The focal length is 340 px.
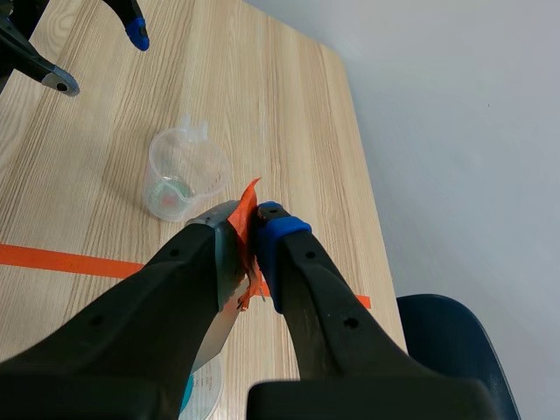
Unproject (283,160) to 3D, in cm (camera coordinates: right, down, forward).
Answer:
(-0.2, -8.3, 60.3)

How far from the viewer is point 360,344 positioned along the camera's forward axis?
0.199 ft

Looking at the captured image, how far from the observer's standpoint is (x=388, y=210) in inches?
43.58

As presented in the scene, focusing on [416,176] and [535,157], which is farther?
[416,176]

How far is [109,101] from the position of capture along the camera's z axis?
47.5cm

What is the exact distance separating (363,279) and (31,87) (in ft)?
1.785

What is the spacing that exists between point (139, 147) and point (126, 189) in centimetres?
7.1

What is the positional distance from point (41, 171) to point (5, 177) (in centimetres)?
3.3

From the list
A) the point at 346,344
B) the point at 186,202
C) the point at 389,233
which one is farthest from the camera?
the point at 389,233

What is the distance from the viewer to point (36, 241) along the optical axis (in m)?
0.350

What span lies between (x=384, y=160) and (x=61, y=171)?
2.739ft

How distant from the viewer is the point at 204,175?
48.8 cm

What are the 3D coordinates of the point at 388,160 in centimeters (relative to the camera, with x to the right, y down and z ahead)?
(30.5, -13.9, 100.6)

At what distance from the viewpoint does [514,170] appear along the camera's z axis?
2.791ft

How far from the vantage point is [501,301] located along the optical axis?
109.1cm

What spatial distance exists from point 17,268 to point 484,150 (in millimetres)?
955

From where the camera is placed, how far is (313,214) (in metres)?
0.578

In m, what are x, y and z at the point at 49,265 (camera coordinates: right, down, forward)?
(-0.240, 0.059, 0.345)

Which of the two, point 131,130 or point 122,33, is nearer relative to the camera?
point 131,130

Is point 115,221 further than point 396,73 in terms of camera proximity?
No

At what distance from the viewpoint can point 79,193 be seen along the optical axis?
0.395 meters

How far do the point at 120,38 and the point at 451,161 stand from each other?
0.817 meters

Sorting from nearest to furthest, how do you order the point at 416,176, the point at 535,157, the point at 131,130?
the point at 131,130 < the point at 535,157 < the point at 416,176
